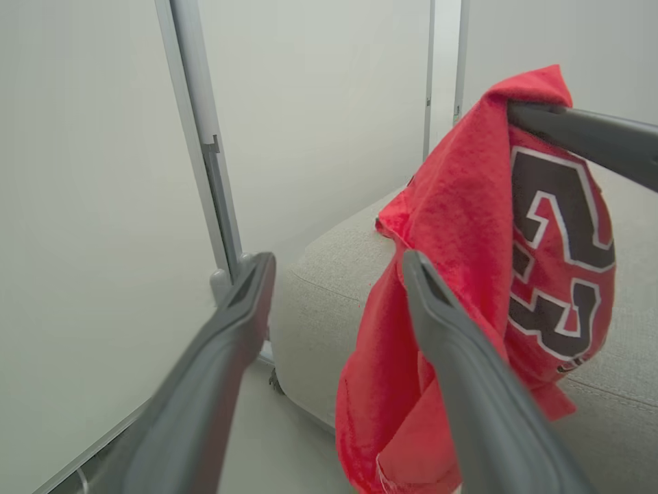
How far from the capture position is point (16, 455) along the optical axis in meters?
0.479

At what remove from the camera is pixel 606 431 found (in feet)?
0.863

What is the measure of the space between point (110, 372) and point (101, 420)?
85mm

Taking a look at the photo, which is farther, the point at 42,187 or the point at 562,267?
the point at 42,187

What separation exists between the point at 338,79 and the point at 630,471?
95.3 cm

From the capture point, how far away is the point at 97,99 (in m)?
0.475

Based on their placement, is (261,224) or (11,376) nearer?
(11,376)

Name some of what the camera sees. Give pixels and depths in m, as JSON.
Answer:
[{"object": "post", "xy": [205, 151], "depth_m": 0.643}]

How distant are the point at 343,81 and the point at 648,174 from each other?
0.931 meters

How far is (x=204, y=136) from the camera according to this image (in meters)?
0.634

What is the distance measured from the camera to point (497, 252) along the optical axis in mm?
151

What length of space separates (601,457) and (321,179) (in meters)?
0.819

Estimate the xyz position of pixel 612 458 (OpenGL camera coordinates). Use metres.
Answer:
(0.236, -0.178, -0.260)

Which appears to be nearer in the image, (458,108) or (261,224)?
(261,224)

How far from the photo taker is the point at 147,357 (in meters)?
0.625

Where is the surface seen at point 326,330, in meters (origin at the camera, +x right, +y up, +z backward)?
(-0.002, -0.108, -0.443)

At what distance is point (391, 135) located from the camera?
125.1cm

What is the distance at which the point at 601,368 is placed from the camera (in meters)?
0.279
